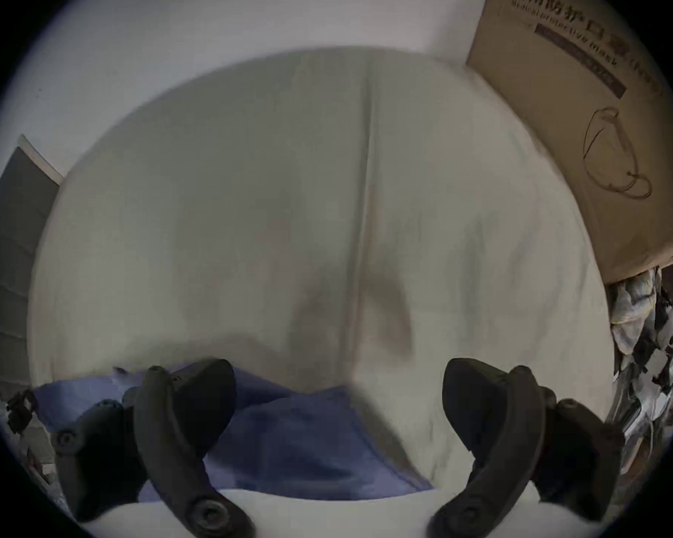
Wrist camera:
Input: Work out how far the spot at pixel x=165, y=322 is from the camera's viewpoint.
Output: 12.2 cm
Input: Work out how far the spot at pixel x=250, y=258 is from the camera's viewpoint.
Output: 13.6 cm
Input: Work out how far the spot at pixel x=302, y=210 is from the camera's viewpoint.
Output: 14.7 cm
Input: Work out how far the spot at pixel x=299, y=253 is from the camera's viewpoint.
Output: 13.6 cm
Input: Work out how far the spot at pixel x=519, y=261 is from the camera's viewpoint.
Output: 13.4 cm
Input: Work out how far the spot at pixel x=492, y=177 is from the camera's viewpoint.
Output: 15.9 cm
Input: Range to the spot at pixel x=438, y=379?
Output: 11.1 cm
